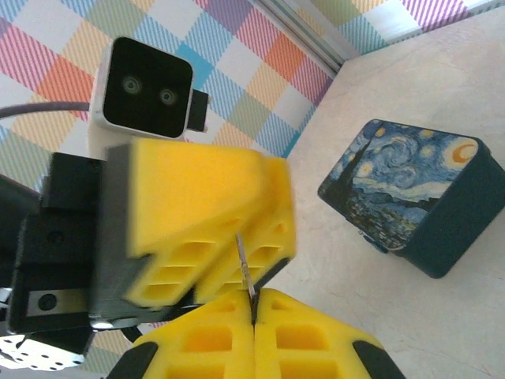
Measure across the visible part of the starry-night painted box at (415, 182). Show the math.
Actual span ≈ 18.6 cm
Edges: (359, 133), (477, 237)
Span in the image = √((477 - 359)² + (237 - 133)²) = 157 px
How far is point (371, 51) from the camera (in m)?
0.704
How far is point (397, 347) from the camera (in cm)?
31.4
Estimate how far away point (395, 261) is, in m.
0.366
